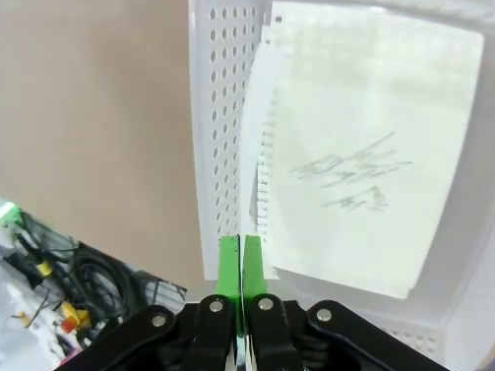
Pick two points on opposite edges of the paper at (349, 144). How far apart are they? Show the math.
Physical span ≈ 13.4 cm
Endpoints: (273, 127), (455, 168)
Span in the image = √((455 − 273)² + (168 − 127)²) = 187 px
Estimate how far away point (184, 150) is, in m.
0.31
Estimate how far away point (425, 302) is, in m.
0.29
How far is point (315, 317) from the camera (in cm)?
9.7
